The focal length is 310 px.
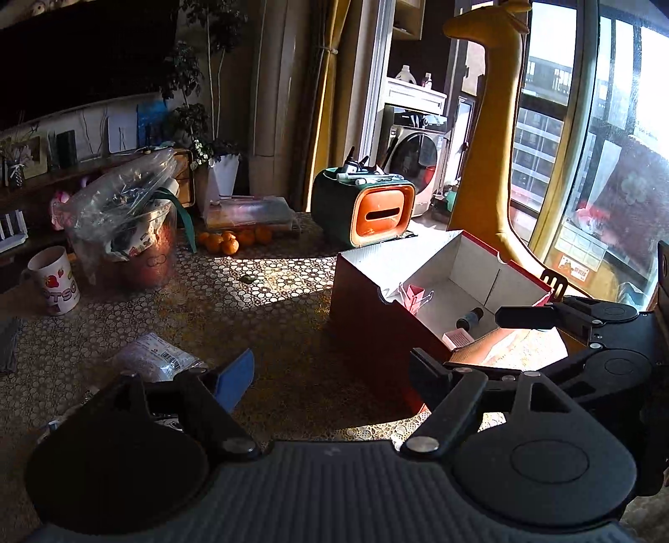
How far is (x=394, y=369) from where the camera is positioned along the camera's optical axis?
0.358 meters

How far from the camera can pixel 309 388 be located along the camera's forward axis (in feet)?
1.182

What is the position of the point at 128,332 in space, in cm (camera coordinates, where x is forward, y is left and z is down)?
(38.9, 30.0, 8.1)

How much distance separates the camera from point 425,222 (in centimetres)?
233.6

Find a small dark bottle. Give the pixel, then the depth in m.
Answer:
[469,320], 0.457 m

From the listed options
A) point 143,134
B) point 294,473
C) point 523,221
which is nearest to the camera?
point 294,473

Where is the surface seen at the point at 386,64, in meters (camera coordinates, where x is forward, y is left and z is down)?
(1.515, -0.326, -1.259)

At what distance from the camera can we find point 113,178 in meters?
0.399

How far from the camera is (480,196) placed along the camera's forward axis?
31.47 inches

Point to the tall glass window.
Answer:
(585, 167)

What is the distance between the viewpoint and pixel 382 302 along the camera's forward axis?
1.173 feet

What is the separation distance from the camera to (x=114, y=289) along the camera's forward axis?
1.493 ft

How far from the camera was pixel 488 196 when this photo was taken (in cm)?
78.5

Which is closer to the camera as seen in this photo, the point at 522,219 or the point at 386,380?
the point at 386,380

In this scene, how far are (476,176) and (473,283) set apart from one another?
0.411 m

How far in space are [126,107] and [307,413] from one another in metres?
2.010

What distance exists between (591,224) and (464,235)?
203.7 centimetres

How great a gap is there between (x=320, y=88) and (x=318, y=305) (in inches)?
58.04

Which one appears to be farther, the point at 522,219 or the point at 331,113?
the point at 522,219
